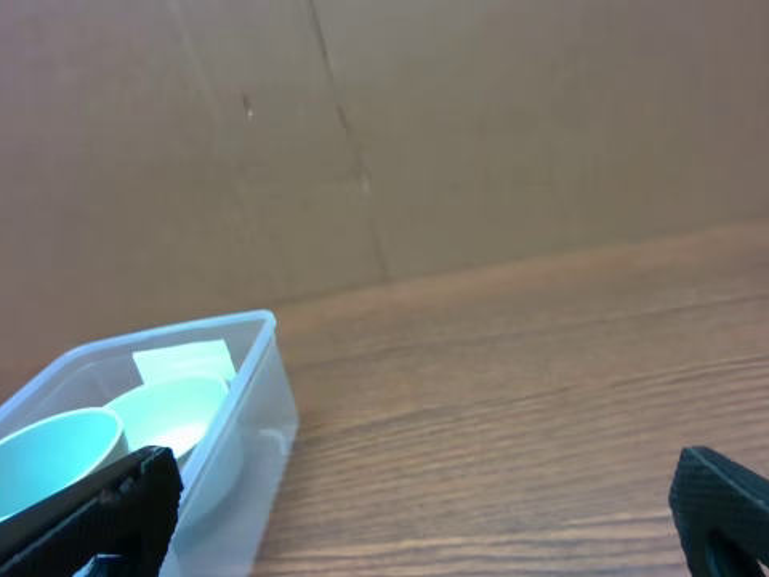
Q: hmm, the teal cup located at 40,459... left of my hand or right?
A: Left.
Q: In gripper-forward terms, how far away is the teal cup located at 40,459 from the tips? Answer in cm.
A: 13.4 cm.
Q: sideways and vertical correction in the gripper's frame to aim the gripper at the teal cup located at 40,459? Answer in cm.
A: Left by 19.8 cm and down by 12.3 cm.
